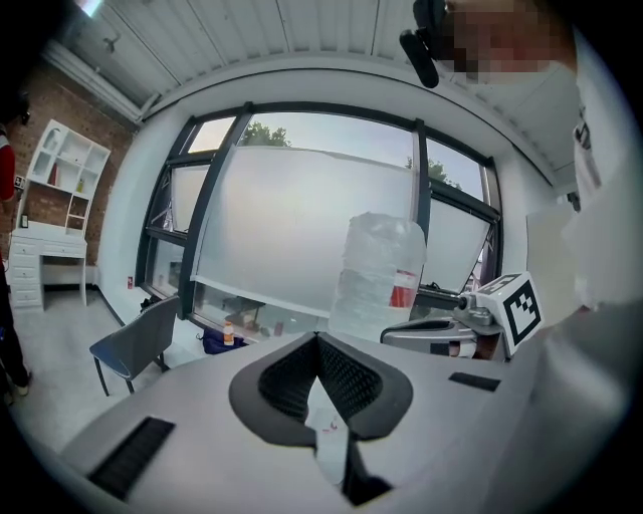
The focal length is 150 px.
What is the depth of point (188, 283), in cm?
106.7
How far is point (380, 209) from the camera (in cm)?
101.6
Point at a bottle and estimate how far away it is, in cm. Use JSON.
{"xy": [381, 277], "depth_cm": 37.6}
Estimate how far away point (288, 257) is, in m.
1.059
